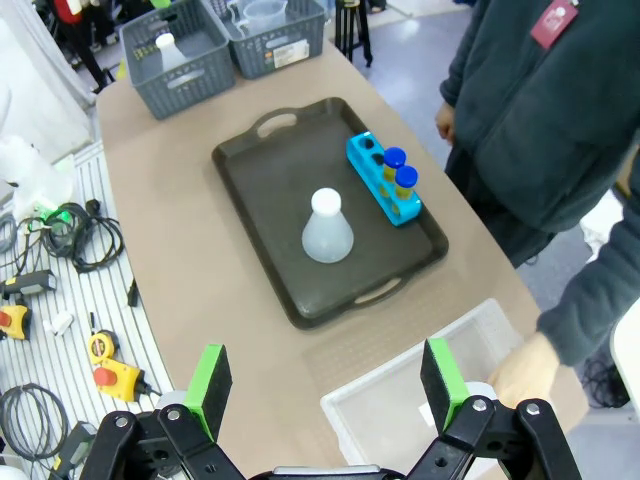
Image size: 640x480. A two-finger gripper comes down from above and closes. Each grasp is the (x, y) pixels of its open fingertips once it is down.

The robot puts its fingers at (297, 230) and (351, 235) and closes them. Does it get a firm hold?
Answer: No

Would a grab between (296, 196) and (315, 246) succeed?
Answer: No

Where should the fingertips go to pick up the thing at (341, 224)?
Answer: [[299, 212], [352, 215]]

